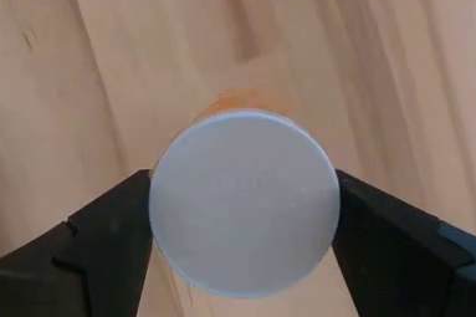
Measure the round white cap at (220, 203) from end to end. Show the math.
True size ≈ 4.2 cm
Opposite edges: (149, 203), (339, 203)
Size in the image = 339 − 149 = 190 px
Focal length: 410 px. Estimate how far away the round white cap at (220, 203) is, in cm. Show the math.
Distance = focal length × true size ÷ size in the image = 410 × 4.2 ÷ 190 = 9.1 cm
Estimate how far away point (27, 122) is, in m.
0.21
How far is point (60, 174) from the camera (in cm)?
21.0
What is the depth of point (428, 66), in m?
0.20
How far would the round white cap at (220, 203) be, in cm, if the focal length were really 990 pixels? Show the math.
Distance = focal length × true size ÷ size in the image = 990 × 4.2 ÷ 190 = 21.9 cm
